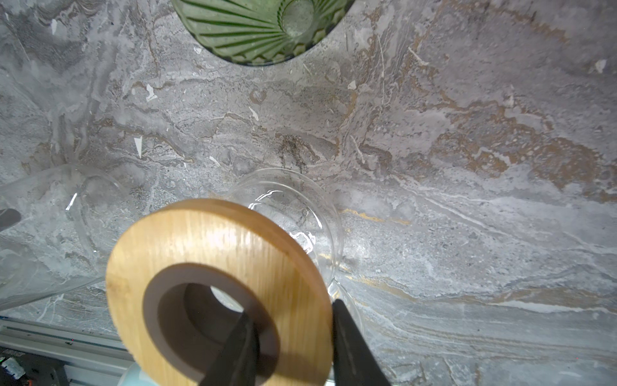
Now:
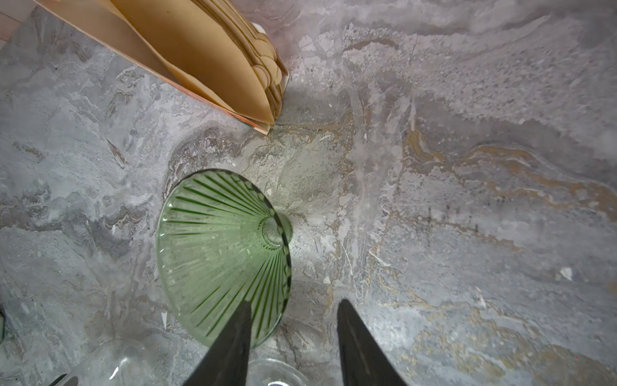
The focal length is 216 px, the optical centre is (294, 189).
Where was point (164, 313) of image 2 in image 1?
[138, 138]
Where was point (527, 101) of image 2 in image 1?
out of view
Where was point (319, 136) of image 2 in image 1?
out of view
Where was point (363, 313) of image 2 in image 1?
[386, 120]
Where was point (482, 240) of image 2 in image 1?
[535, 30]
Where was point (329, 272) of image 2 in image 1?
[357, 75]
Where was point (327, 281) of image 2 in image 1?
[352, 86]
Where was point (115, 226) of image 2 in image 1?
[56, 21]
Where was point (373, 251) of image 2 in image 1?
[413, 47]
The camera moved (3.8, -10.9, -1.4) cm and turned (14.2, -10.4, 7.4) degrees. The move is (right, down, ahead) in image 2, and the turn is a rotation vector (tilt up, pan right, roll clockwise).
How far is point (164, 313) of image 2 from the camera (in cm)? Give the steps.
Match in image 1: (138, 138)
Lens distortion: small, but non-square pixels can throw off triangulation
Depth by eye ≈ 25.1 cm
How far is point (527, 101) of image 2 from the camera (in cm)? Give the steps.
Match in image 1: out of view, so can't triangulate
Depth by eye ≈ 13.0 cm
